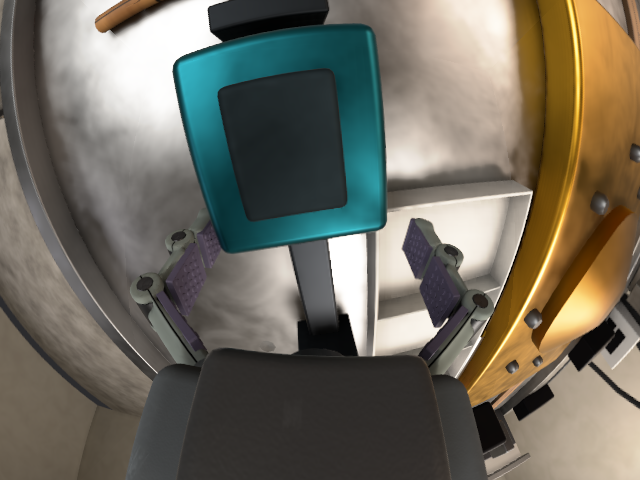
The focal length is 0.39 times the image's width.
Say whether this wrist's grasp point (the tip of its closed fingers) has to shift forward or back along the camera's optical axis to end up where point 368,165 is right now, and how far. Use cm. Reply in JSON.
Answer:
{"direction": "back", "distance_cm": 4.6}

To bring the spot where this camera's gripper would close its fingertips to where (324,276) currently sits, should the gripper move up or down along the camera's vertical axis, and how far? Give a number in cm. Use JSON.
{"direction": "down", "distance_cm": 3.4}

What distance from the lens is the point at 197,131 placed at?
0.079 meters

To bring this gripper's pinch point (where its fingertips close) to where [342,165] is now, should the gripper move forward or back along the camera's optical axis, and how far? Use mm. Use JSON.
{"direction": "back", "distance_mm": 55}

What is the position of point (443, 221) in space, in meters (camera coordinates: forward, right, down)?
(0.190, 0.104, -0.016)

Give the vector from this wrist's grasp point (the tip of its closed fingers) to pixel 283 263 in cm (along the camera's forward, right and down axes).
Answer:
(6.0, -2.7, 2.6)

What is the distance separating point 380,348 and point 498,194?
216 millimetres

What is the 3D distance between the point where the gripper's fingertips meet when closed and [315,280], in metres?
0.057

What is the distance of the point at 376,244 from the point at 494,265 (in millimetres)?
164

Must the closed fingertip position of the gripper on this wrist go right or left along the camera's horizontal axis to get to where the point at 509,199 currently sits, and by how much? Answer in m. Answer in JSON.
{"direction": "right", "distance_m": 0.182}

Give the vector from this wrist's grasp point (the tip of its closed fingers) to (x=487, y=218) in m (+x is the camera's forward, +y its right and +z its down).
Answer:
(0.054, 0.158, -0.013)

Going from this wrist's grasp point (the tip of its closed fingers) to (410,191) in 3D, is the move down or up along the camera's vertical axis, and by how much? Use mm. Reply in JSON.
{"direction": "up", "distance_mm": 28}

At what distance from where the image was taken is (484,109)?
5.69 inches

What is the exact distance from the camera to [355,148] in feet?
0.294

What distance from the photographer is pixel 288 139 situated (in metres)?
0.077

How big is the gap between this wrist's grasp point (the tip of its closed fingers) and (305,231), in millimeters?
34

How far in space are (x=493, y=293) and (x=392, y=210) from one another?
0.184 m

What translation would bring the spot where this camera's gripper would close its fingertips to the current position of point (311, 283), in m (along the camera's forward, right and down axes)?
(0.045, -0.004, 0.040)

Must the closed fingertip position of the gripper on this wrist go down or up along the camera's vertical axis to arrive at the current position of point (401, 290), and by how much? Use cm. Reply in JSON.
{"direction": "down", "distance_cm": 5.6}

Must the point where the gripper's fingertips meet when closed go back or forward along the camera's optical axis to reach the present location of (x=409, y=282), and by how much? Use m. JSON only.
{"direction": "forward", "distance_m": 0.082}
